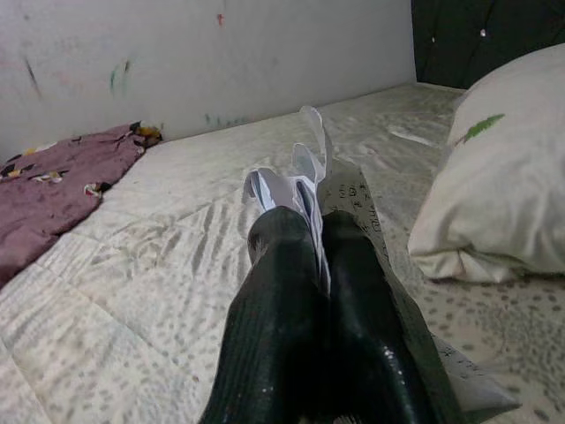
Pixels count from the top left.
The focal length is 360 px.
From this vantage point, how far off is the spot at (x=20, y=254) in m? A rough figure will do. 0.65
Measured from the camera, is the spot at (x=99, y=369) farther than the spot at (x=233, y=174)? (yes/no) No
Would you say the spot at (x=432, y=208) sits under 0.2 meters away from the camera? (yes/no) No
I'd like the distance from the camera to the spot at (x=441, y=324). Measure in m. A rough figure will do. 0.32
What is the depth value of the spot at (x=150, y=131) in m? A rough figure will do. 1.40
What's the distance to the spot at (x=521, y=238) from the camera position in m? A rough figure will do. 0.31
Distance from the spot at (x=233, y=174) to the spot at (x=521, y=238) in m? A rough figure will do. 0.64
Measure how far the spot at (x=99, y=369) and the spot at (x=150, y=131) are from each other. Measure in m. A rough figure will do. 1.18
